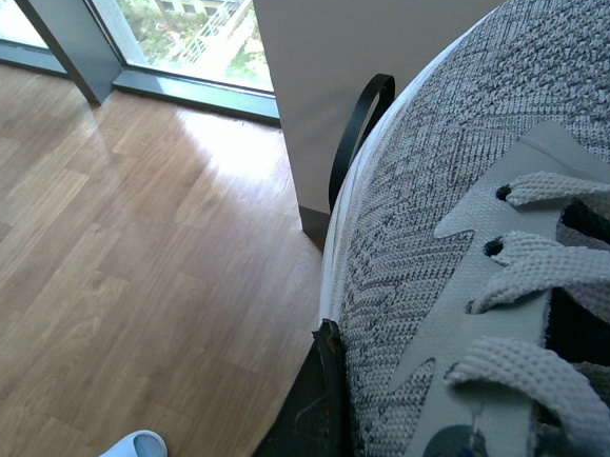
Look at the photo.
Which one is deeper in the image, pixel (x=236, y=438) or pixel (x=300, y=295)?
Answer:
pixel (x=300, y=295)
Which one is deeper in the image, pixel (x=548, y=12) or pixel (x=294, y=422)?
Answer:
pixel (x=548, y=12)
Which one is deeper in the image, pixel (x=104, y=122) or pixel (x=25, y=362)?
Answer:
pixel (x=104, y=122)
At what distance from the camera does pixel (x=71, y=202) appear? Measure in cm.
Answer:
112.9
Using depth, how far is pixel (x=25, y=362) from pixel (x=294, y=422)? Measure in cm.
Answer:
103.7
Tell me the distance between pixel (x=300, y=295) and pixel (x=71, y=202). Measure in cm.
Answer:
69.9
